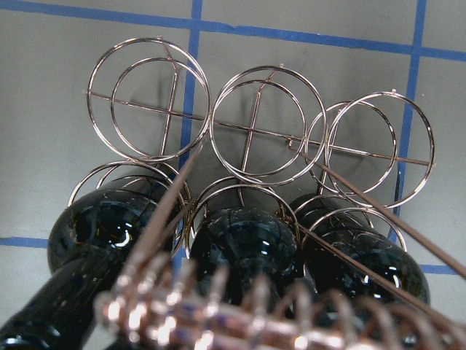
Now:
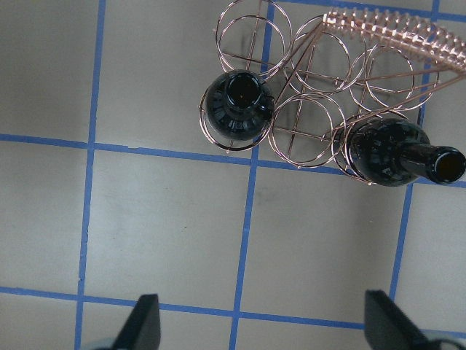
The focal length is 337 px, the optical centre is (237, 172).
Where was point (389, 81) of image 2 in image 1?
[361, 138]
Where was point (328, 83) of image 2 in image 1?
[280, 143]
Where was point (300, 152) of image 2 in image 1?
hidden
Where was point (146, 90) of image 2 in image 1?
[23, 157]
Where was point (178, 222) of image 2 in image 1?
hidden
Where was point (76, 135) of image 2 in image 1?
out of view
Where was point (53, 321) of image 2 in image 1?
out of view
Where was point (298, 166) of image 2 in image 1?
hidden
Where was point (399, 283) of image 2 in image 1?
out of view
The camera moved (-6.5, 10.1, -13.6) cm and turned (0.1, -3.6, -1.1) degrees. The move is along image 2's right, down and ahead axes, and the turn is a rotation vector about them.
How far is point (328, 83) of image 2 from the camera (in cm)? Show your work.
In image 1: (280, 143)
Lens distortion: small
With the camera's turn undone = (280, 143) rotated by (-0.1, 3.6, 1.1) degrees = (302, 144)
Parallax in y = 144 − 83 = 61 px
Pixels from centre = 144 − 172 = -28 px
Depth = (focal length × move down − pixels from centre × move ahead) / parallax = (337 × 10.1 − (-28) × (-13.6)) / 61 = (3403.7 − 380.8) / 61 = 3022.9 / 61 = 49.6 cm
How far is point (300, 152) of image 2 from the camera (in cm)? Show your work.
In image 1: hidden, so can't triangulate
Depth ≈ 50.1 cm
